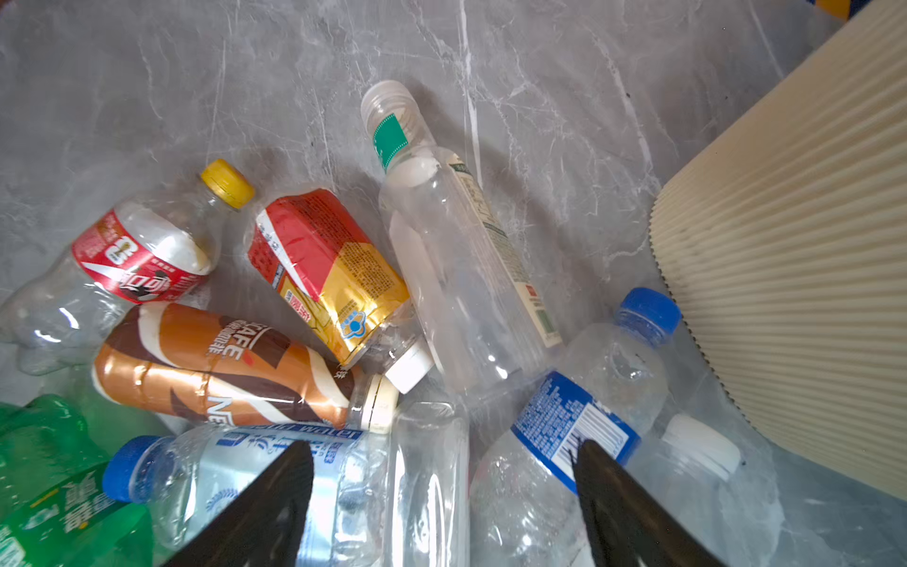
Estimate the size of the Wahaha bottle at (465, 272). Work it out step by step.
Actual size ≈ 20.0 cm
Endpoints: (386, 81), (511, 381)
Size in pixels = √((511 − 386)² + (381 − 81)²) = 325 px
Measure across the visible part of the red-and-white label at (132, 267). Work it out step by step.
Actual size ≈ 3.1 cm
Endpoints: (114, 293), (146, 248)
Size in pixels = √((146 − 114)² + (293 − 248)²) = 55 px
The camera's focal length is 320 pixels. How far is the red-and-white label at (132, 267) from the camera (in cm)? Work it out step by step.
Distance = focal length × actual size / size in pixels = 320 × 3.1 / 55 = 18.0 cm
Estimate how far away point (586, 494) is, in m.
0.087
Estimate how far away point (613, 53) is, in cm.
25.7
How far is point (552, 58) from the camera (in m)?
0.259
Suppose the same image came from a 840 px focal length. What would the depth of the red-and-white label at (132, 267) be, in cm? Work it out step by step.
Distance = focal length × actual size / size in pixels = 840 × 3.1 / 55 = 47.3 cm
